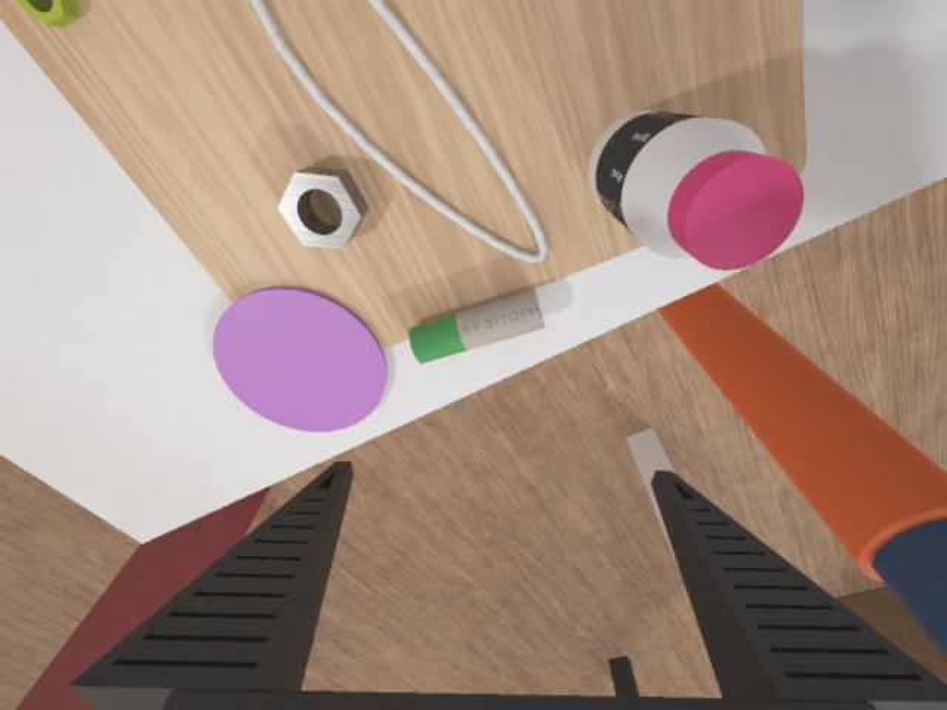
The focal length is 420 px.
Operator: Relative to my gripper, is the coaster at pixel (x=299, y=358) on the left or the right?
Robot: Relative to the end effector, the coaster at pixel (x=299, y=358) falls on the left.
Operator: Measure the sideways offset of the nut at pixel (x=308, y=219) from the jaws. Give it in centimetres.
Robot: The lateral move that lines the hand up with the nut at pixel (x=308, y=219) is 8.5 cm to the left.
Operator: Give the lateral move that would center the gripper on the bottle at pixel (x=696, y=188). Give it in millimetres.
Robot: The left/right displacement of the bottle at pixel (x=696, y=188) relative to the tool tip is 52 mm to the right.
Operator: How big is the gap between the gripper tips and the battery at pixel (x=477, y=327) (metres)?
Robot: From the fingertips, the distance to the battery at pixel (x=477, y=327) comes to 0.124 m.
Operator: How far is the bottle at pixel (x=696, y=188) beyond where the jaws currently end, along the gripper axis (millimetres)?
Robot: Moving straight along its axis, the tool tip reaches the level of the bottle at pixel (x=696, y=188) after 51 mm.
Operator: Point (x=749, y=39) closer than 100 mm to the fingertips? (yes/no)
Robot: No
